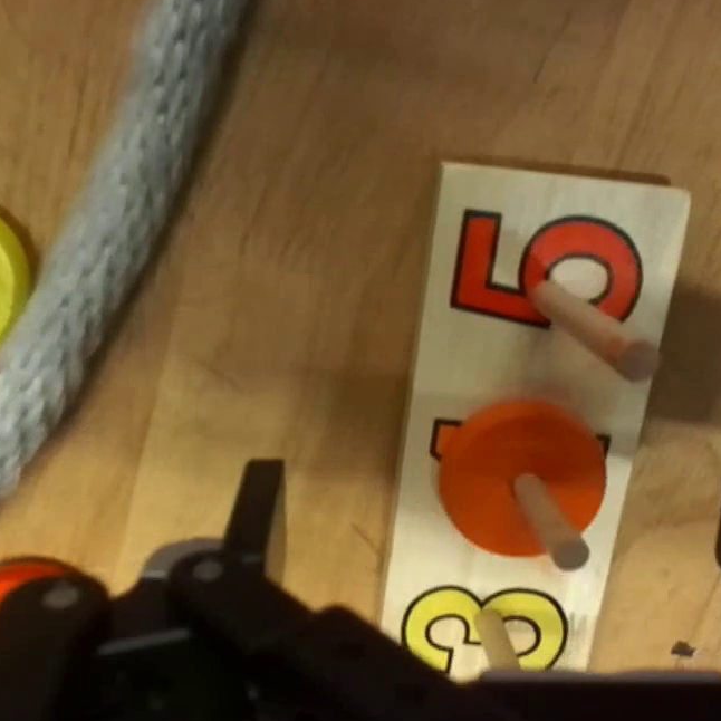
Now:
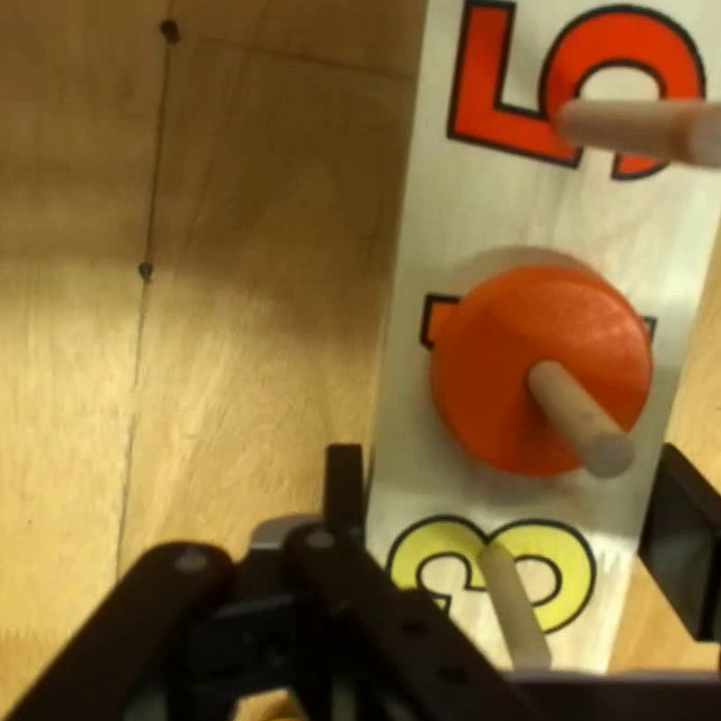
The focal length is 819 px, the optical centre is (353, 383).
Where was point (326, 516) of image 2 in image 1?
on the gripper
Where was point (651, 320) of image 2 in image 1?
moved
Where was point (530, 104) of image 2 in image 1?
moved
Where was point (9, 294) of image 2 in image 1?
out of view
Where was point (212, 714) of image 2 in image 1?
on the gripper
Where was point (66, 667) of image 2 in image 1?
on the gripper
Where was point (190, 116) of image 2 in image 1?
out of view
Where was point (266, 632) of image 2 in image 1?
on the gripper
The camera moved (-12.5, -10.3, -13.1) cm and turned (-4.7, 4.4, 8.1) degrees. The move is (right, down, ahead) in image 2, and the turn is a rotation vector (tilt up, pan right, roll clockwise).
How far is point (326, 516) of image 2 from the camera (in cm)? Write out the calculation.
Match in image 1: it moves with the camera, so can't triangulate
Depth by eye ≈ 13.3 cm
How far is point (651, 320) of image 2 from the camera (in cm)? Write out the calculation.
Match in image 1: it moved, so can't triangulate
Depth by eye ≈ 14.6 cm
